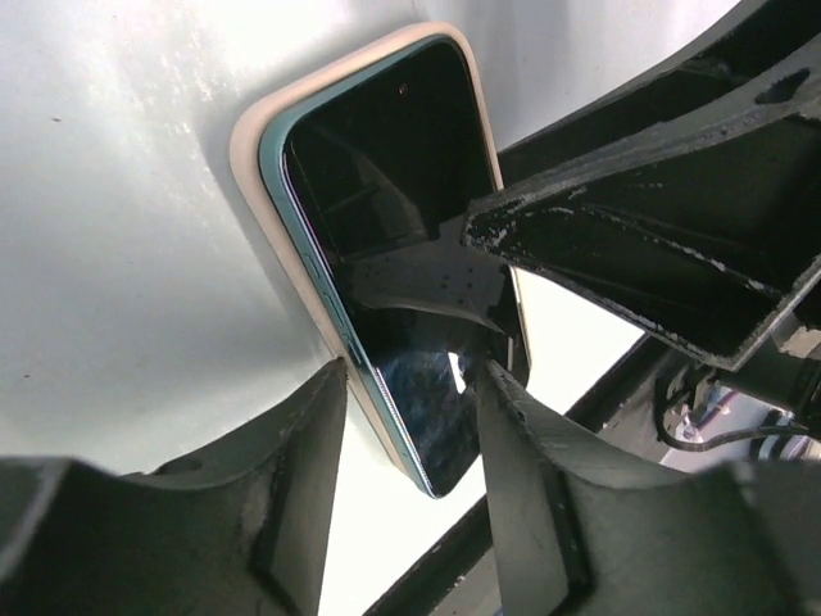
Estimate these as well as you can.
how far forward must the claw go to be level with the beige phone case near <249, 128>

2.4 cm

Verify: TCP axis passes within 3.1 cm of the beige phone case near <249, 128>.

No

